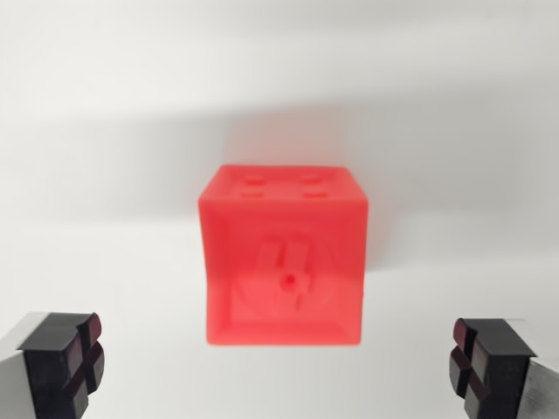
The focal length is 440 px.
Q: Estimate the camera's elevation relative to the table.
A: approx. 184mm
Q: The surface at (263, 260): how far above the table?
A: approx. 52mm
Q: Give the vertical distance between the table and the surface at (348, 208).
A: approx. 51mm
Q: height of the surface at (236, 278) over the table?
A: approx. 53mm
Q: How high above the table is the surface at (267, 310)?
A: approx. 52mm
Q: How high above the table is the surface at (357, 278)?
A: approx. 50mm
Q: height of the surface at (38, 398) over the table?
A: approx. 109mm
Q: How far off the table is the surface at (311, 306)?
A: approx. 51mm
